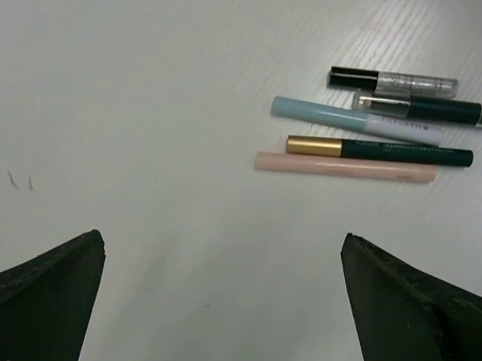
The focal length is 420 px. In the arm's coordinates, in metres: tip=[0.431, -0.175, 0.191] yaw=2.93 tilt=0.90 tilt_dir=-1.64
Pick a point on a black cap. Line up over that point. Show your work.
Black cap: at (341, 78)
Spot straight below the gripper: (272, 216)
Gap right in the picture ≈ 0.053 m
Gap up in the picture ≈ 0.101 m
Picture right, in the arm's axes = (cos(yaw), sin(yaw)) = (cos(2.93), sin(2.93)) = (-0.978, 0.210)
Picture up, in the arm's axes = (-sin(yaw), cos(yaw)) = (-0.210, -0.978)
Move = gap right · picture right + gap up · picture up = 0.053 · (-0.978, 0.210) + 0.101 · (-0.210, -0.978) = (-0.073, -0.088) m
New position = tip + move = (0.431, -0.175) + (-0.073, -0.088) = (0.358, -0.263) m
Distance to move = √((-0.073)² + (-0.088)²) = 0.114 m
Lined up before the move (within 0.02 m)? 0.114 ≥ 0.02, so no
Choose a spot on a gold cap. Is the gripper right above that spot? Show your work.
Gold cap: at (320, 147)
Spot straight below the gripper: (272, 216)
Gap right in the picture ≈ 0.037 m
Gap up in the picture ≈ 0.052 m
Picture right, in the arm's axes = (cos(yaw), sin(yaw)) = (cos(2.93), sin(2.93)) = (-0.978, 0.210)
Picture up, in the arm's axes = (-sin(yaw), cos(yaw)) = (-0.210, -0.978)
Move = gap right · picture right + gap up · picture up = 0.037 · (-0.978, 0.210) + 0.052 · (-0.210, -0.978) = (-0.047, -0.043) m
New position = tip + move = (0.431, -0.175) + (-0.047, -0.043) = (0.384, -0.218) m
Distance to move = √((-0.047)² + (-0.043)²) = 0.064 m
Lined up (within 0.02 m)? 0.064 ≥ 0.02, so no
